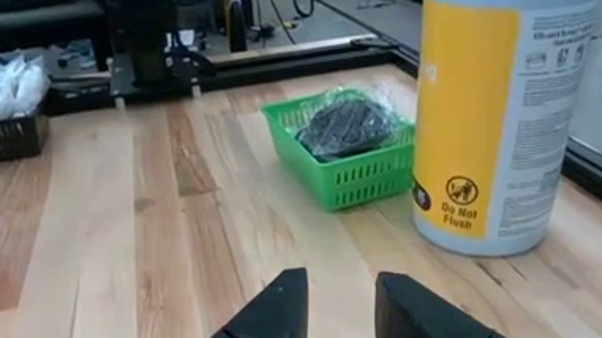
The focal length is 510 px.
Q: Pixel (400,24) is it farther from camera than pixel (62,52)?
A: Yes
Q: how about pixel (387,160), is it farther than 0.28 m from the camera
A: Yes
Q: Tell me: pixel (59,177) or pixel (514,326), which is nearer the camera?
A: pixel (514,326)
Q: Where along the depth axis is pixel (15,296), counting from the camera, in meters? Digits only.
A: 0.381
